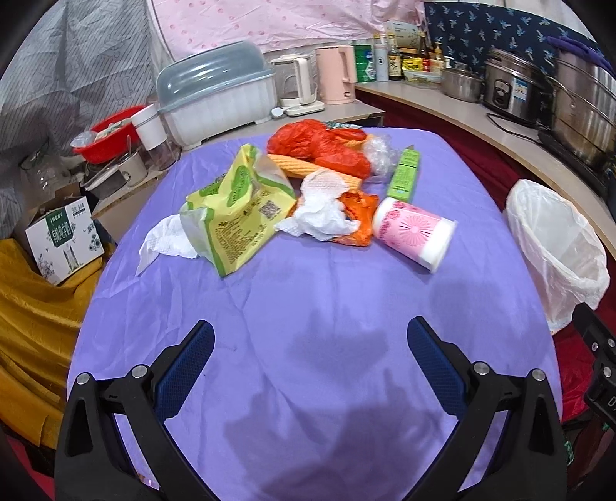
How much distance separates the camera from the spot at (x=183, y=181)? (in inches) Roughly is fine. 18 inches.
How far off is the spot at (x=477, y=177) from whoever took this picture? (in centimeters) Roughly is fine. 56 centimeters.
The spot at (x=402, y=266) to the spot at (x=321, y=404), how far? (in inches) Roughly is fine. 7 inches.
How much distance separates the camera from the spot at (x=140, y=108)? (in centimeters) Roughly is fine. 59 centimeters.
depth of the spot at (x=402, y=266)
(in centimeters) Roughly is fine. 25 centimeters.
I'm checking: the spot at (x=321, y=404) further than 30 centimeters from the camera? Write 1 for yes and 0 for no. 0
